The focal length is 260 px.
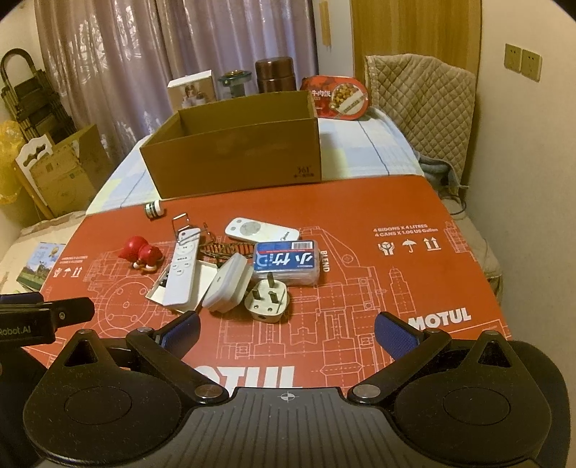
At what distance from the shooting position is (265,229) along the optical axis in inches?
15.61

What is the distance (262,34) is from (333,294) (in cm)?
152.3

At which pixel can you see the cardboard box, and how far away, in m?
(237,158), 0.449 m

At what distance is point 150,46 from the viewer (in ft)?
3.716

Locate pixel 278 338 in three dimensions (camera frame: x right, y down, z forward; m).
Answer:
(-0.011, 0.101, 0.292)

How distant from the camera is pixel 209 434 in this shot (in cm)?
4.2

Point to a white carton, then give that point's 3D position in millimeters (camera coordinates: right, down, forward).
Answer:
[190, 91], at (-271, -439, 625)

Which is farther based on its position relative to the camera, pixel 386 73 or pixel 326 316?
pixel 386 73

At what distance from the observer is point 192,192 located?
505 mm

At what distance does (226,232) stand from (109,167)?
128.8cm

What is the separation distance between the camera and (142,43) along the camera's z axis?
1.098 metres

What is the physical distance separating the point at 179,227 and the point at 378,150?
1.477ft

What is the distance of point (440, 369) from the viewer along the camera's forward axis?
0.244 feet

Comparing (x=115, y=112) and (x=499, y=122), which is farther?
(x=115, y=112)

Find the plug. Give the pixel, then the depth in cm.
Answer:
(268,300), 30.6 cm

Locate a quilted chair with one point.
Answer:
[421, 104]

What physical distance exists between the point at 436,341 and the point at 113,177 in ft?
2.714

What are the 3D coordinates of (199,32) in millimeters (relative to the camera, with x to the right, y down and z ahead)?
(-509, -1249, 1112)

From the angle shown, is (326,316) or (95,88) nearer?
(326,316)

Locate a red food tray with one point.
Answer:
[338, 97]

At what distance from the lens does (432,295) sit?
0.301 metres

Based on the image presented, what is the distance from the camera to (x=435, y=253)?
1.133ft
